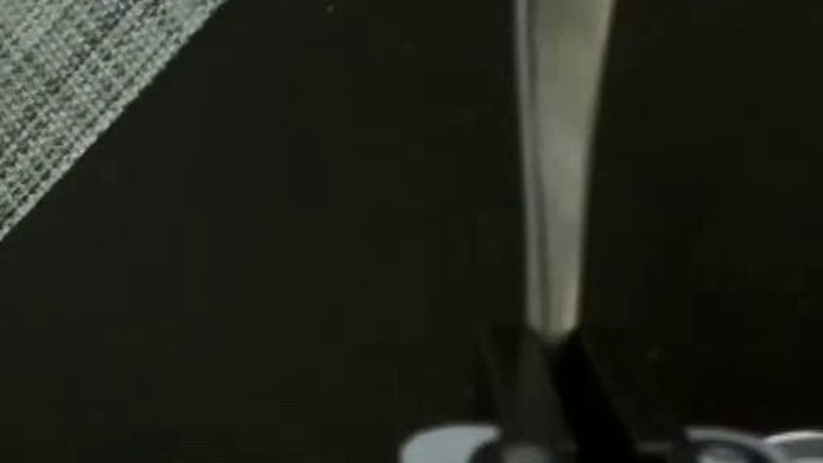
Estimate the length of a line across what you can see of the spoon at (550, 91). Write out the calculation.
True size ≈ 1.2 cm
Edge pixels: (515, 88), (600, 97)
Size in pixels = √((600 - 515)² + (97 - 88)²) = 85 px
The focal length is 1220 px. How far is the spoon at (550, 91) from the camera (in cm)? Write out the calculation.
Depth = focal length × true size / size in pixels = 1220 × 1.2 / 85 = 17.2 cm
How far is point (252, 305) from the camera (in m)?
0.265
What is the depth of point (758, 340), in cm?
22.4
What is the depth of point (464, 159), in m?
0.249
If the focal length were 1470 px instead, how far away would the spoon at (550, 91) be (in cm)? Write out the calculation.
Depth = focal length × true size / size in pixels = 1470 × 1.2 / 85 = 20.8 cm
